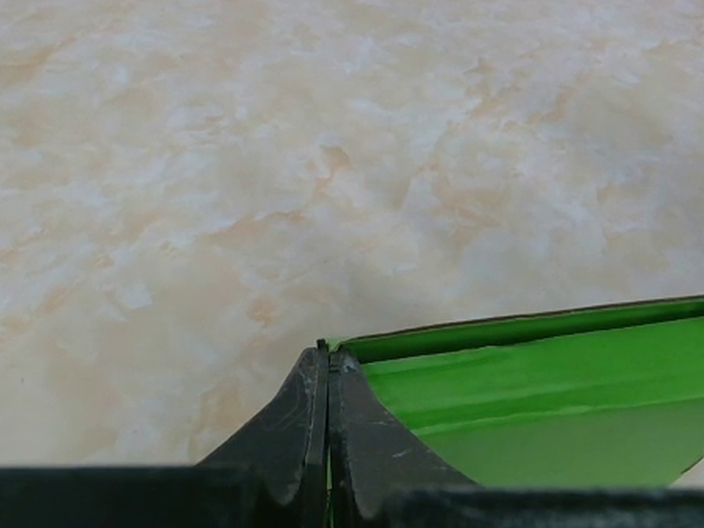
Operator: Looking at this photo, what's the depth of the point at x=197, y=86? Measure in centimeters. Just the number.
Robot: 37.0
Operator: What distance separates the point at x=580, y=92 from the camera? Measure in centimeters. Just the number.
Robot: 40.3
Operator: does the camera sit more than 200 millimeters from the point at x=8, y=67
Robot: yes
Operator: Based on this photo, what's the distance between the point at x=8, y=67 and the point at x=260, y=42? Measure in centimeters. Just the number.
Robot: 15.8
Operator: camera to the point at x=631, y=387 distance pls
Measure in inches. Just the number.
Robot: 6.2
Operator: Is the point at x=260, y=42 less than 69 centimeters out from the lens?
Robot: yes
